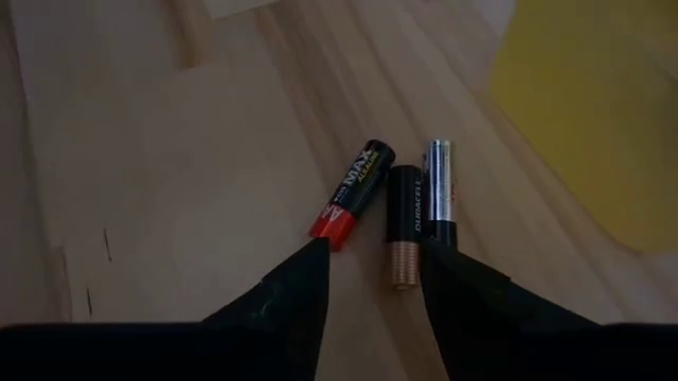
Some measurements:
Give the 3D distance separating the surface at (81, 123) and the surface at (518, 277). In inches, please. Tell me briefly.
My estimate is 7.9 inches.
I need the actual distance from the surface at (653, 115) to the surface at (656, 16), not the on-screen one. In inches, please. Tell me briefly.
Roughly 2.6 inches in a straight line.
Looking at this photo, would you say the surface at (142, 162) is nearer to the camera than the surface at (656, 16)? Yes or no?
yes
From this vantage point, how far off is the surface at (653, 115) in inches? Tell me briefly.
It's 6.5 inches away.
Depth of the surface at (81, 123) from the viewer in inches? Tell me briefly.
Close to 6.1 inches.
